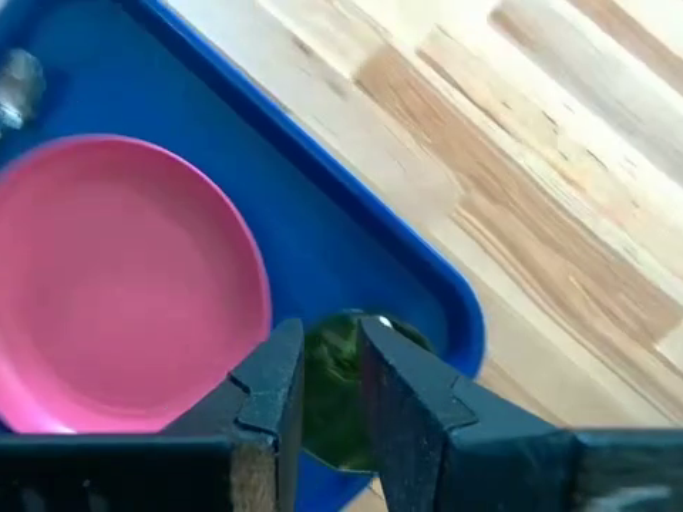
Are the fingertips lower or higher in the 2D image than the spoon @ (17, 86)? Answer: lower
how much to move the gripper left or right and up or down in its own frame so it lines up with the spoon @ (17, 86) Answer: 229 millimetres left, 56 millimetres up
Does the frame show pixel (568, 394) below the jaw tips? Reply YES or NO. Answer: YES
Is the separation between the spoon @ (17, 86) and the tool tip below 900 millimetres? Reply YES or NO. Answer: YES
